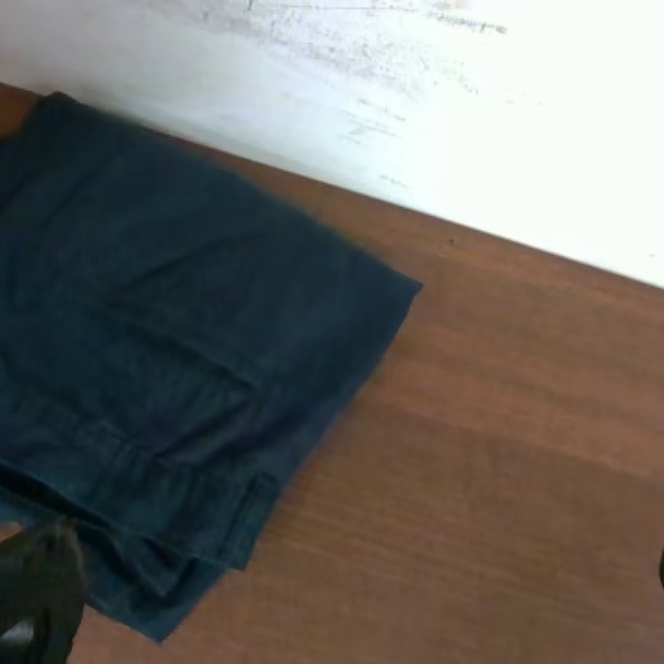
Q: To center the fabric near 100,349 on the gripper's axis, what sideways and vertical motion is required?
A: The gripper should go 15.9 cm left and 8.6 cm down.
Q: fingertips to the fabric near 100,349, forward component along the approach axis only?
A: About 23.0 cm.
